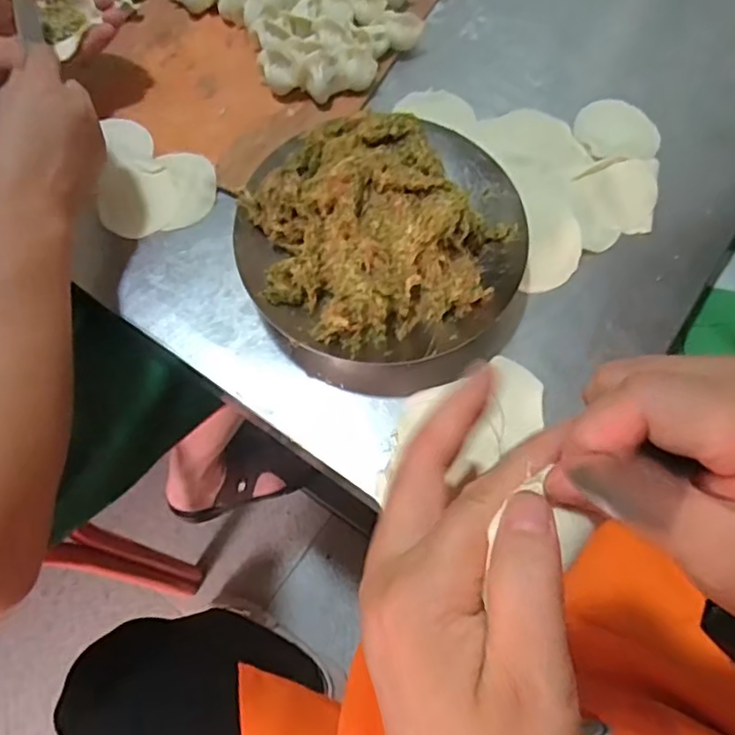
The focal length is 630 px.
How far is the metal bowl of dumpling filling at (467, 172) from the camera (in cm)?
47.1
